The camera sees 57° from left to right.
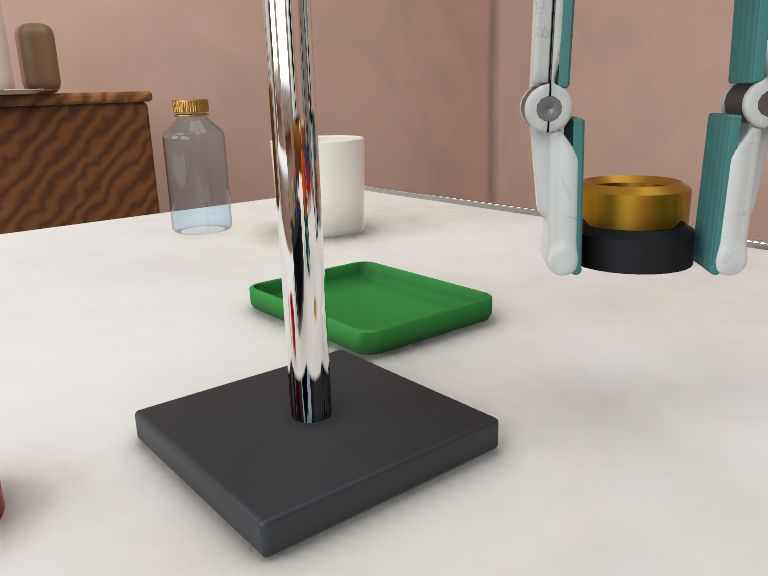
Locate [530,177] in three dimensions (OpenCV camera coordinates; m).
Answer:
(0.701, -0.529, 3.392)

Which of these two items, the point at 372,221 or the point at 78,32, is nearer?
the point at 372,221

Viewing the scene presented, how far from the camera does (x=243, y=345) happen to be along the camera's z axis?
15.52 inches

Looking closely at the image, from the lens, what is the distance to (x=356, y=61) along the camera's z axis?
9.627 ft

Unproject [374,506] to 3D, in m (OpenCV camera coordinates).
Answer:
(-0.003, 0.073, 0.238)

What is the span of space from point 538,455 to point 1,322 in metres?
0.35

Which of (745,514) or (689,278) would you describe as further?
(689,278)

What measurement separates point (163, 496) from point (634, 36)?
3016 mm

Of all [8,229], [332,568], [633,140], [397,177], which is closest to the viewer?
[332,568]

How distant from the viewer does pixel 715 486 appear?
245 mm

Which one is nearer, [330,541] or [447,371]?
[330,541]

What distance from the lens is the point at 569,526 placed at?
8.86 inches

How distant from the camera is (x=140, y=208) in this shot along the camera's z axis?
177.6cm

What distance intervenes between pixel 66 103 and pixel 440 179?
6.600 ft

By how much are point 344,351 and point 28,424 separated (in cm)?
14.2

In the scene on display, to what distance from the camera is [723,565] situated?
20.5 cm

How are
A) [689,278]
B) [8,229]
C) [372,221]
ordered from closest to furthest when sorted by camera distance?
1. [689,278]
2. [372,221]
3. [8,229]

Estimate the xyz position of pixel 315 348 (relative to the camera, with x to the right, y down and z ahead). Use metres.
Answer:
(-0.026, 0.023, 0.264)

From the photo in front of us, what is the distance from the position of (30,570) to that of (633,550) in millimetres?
180

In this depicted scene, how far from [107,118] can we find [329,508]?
166.3 cm

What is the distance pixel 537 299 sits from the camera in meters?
0.46

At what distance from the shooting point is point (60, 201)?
5.426 ft

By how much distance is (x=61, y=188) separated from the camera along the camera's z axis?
1650mm
